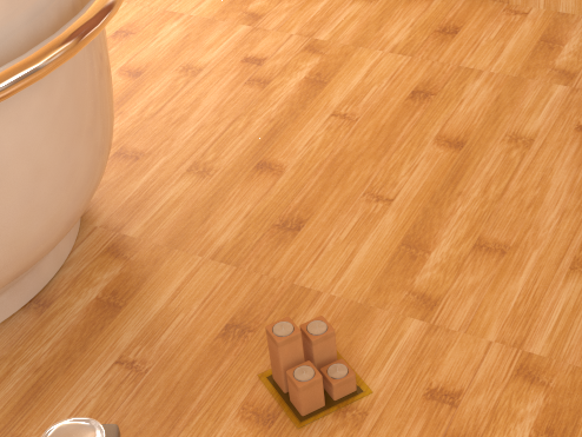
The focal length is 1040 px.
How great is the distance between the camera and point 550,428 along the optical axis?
1.60 metres

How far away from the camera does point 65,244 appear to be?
2.03 metres

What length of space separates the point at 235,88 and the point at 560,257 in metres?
0.93

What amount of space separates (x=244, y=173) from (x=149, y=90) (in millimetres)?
438

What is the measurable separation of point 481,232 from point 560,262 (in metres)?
0.17

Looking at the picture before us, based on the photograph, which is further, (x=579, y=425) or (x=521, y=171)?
(x=521, y=171)

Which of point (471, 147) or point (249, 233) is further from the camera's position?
point (471, 147)

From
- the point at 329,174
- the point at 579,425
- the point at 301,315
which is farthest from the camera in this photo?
the point at 329,174

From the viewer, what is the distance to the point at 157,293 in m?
1.94

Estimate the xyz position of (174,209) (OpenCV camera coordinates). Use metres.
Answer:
(-0.23, -0.02, 2.14)

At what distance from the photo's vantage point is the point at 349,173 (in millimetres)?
2181

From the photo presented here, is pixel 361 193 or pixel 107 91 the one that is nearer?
pixel 107 91

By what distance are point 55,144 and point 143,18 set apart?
1193 mm

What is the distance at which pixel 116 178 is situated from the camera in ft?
7.35

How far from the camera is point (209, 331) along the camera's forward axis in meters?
1.84

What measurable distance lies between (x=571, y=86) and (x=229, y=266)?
36.8 inches

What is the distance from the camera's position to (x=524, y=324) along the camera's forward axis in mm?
1787

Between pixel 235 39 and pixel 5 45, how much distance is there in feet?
3.93

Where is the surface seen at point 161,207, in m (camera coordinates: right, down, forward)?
(-0.26, -0.02, 2.14)

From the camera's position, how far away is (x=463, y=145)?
222 cm

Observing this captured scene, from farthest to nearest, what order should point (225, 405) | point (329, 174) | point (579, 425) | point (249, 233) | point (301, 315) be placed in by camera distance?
1. point (329, 174)
2. point (249, 233)
3. point (301, 315)
4. point (225, 405)
5. point (579, 425)

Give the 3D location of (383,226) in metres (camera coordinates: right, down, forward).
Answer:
(0.18, 0.02, 2.03)

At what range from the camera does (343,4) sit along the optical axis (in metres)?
2.77
